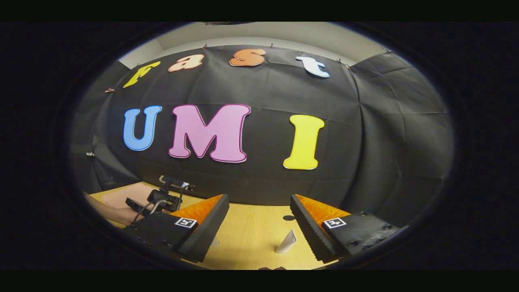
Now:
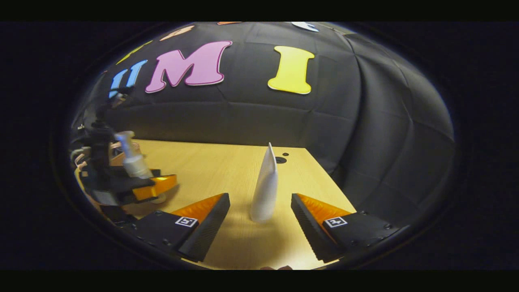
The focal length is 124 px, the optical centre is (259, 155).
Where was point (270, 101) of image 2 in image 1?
[284, 178]
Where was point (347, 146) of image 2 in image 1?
[345, 198]
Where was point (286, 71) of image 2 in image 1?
[299, 148]
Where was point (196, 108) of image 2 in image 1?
[220, 179]
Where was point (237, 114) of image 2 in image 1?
[257, 188]
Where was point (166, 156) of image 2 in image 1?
hidden
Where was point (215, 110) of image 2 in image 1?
[238, 183]
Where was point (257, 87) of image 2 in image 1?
[274, 167]
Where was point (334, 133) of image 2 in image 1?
[334, 192]
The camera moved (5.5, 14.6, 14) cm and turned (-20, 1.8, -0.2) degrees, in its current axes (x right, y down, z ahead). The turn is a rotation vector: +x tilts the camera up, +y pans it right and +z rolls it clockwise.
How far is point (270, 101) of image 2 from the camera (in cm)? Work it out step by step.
In image 1: (284, 178)
Lens distortion: too large to triangulate
Estimated depth ≈ 40.5 cm
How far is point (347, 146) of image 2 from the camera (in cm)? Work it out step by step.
In image 1: (345, 198)
Lens distortion: too large to triangulate
Estimated depth ≈ 52.9 cm
